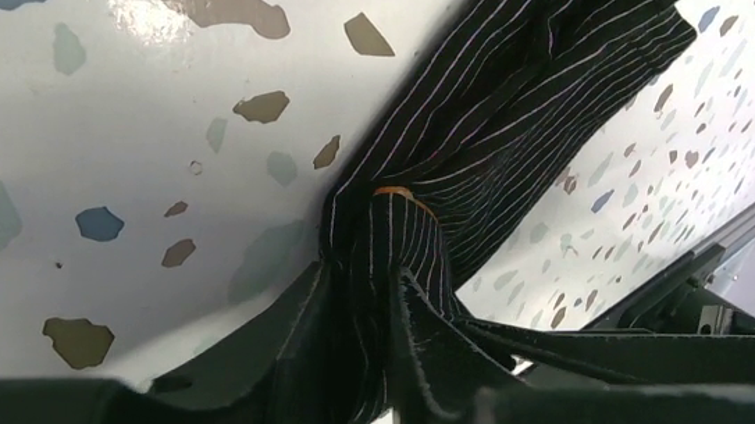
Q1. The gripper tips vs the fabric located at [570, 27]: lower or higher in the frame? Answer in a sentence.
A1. In the frame, the gripper tips appear lower than the fabric located at [570, 27].

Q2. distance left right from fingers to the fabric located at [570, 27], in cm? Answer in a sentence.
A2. In the left-right direction, the fabric located at [570, 27] is displaced from the claw by 6.5 centimetres right.

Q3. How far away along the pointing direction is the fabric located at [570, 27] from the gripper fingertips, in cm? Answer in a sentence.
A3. Projected onto the approach axis, the distance from the fingertips to the fabric located at [570, 27] comes to 6.7 centimetres.

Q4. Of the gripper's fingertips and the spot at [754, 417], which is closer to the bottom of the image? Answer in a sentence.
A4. The spot at [754, 417] is nearer the bottom of the image than the gripper's fingertips.

